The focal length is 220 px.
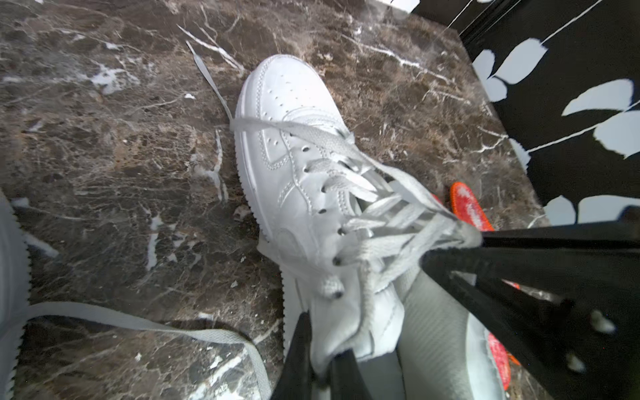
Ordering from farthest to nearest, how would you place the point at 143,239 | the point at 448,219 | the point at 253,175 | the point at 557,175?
the point at 557,175, the point at 143,239, the point at 253,175, the point at 448,219

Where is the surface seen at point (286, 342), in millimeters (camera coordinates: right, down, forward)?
(-20, 102, 165)

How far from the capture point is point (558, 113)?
1.620 feet

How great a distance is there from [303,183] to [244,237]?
10.6cm

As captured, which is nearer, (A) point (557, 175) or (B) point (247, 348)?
(B) point (247, 348)

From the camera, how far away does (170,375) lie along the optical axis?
15.5cm

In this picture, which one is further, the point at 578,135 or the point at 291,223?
the point at 578,135

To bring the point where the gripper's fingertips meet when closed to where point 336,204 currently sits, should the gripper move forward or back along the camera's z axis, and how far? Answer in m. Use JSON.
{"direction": "forward", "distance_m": 0.021}

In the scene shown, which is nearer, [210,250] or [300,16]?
[210,250]

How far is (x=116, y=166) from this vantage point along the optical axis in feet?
0.591

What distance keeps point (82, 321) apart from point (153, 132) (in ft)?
0.459

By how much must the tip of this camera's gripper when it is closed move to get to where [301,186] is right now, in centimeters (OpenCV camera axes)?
(-0.8, -5.4, 3.0)

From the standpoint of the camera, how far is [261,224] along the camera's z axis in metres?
0.141

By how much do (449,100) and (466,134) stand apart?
0.244 feet

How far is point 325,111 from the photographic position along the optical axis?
183 millimetres

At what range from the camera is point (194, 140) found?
0.213 metres

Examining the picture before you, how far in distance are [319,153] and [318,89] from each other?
0.273ft

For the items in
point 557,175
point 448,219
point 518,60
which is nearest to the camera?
point 448,219

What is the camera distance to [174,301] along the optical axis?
16.9cm

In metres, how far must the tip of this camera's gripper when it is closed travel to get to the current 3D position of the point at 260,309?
0.114

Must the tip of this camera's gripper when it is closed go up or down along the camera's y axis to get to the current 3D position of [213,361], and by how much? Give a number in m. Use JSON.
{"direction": "down", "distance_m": 0.066}

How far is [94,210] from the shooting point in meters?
0.166

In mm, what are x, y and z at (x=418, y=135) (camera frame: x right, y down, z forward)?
(172, -90, 371)

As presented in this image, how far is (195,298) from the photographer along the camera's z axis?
0.174 metres

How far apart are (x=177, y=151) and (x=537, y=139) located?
730 millimetres

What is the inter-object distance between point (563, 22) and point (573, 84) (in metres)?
0.126

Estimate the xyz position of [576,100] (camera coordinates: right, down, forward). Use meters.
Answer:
(0.551, -0.183, 0.470)
